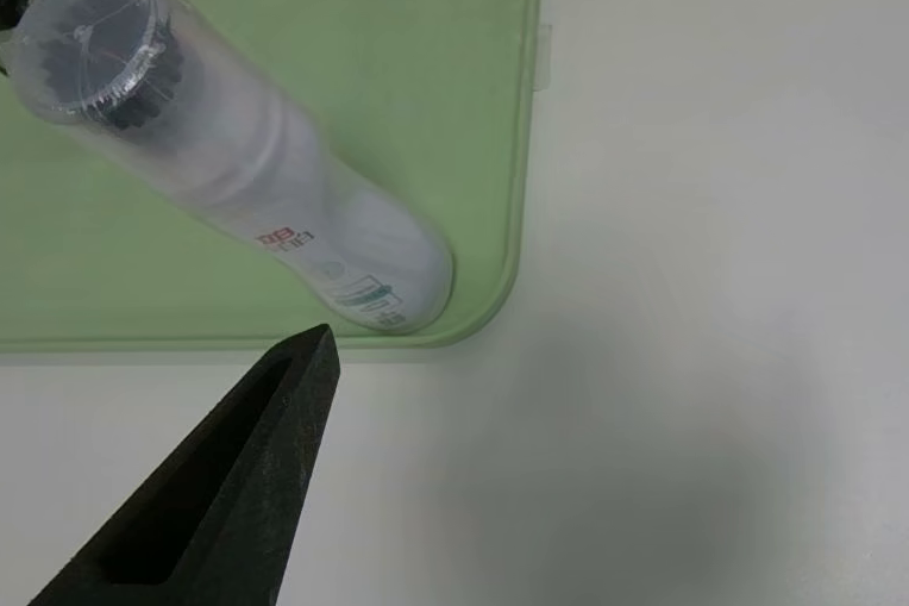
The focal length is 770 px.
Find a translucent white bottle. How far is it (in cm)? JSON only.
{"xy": [126, 72], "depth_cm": 14.9}
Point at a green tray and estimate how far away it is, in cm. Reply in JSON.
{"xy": [11, 232], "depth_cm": 34.9}
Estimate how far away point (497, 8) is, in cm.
31.1
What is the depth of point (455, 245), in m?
0.29
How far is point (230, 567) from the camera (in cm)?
8.1
